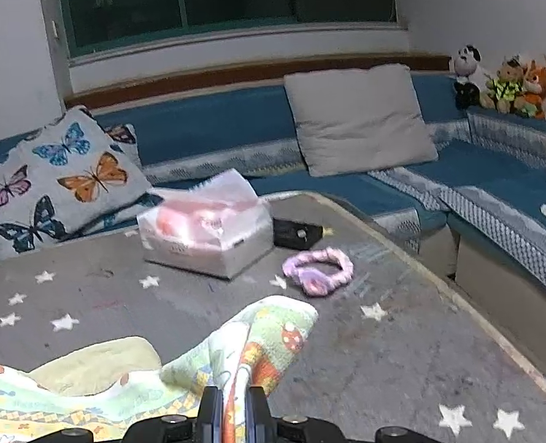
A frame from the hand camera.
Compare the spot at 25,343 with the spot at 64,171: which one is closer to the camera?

I'd say the spot at 25,343.

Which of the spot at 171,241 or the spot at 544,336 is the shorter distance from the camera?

I'd say the spot at 171,241.

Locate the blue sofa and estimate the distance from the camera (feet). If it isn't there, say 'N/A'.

538,208, 4 feet

